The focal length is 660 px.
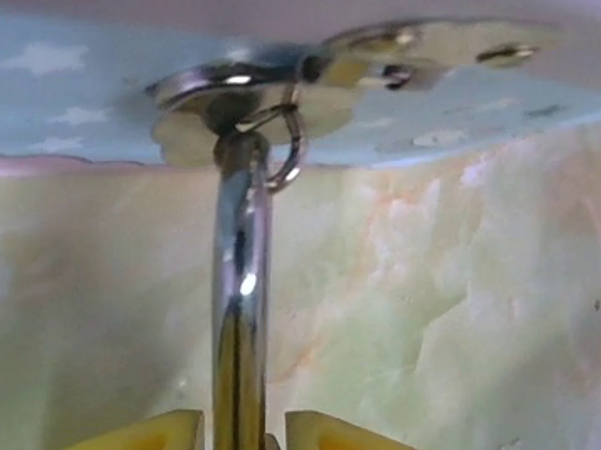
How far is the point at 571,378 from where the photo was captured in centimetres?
19.1

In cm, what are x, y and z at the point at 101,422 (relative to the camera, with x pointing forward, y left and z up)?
(9.4, 2.9, -2.9)

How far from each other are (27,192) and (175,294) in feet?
0.094

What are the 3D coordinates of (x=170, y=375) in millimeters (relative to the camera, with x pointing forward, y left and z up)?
(103, 21, -24)

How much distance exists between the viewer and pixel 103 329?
0.096 meters

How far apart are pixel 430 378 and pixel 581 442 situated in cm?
6.9

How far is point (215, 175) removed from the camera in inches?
4.49

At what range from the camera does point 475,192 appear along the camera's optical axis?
6.70 inches

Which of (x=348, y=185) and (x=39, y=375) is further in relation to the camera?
(x=348, y=185)

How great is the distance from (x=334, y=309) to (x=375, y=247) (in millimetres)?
18

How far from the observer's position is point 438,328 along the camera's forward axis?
6.00 inches

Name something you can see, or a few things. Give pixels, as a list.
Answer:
- padlock (237, 299)

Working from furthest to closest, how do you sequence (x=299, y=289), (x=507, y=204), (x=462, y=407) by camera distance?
(x=507, y=204)
(x=462, y=407)
(x=299, y=289)

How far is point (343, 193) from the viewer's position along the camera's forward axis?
13.6 cm

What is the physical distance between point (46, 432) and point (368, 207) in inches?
3.10

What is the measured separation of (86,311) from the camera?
0.095 m

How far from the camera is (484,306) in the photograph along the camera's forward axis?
16.6 cm

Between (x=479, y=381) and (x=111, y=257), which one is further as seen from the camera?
(x=479, y=381)
